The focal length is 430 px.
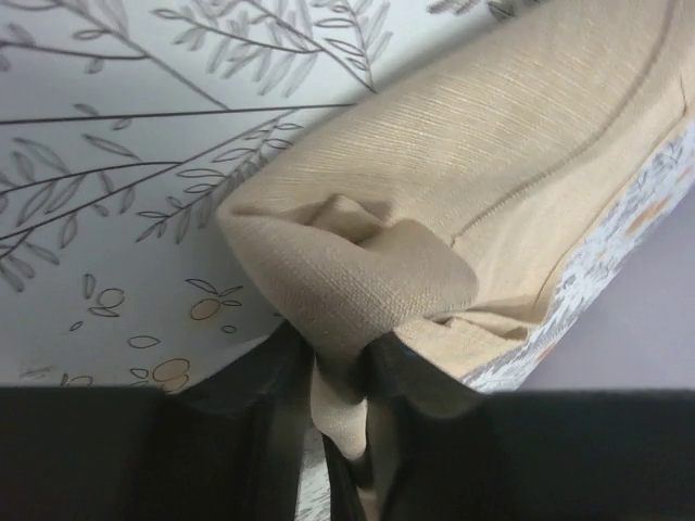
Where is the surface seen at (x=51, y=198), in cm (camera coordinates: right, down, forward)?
(-5.2, -1.2, 7.6)

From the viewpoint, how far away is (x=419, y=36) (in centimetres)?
10.3

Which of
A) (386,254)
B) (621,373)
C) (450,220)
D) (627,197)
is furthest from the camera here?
(621,373)

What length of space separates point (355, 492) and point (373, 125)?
156mm

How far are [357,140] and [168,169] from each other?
49mm

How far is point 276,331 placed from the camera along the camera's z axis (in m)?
0.11

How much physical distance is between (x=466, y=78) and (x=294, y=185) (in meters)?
0.06

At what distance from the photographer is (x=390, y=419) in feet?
0.25

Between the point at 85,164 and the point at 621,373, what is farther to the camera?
the point at 621,373

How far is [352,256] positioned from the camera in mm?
115

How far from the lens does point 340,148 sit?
110 mm

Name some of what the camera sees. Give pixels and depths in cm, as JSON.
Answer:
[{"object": "napkin", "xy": [478, 174], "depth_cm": 15.6}]

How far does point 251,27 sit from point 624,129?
0.21 meters

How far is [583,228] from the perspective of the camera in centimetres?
27.9

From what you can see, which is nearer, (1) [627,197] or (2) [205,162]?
(2) [205,162]

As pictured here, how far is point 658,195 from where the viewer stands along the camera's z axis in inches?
14.91

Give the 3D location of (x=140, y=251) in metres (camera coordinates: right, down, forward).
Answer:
(-0.044, -0.003, 0.094)

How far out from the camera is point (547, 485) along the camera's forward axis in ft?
0.10
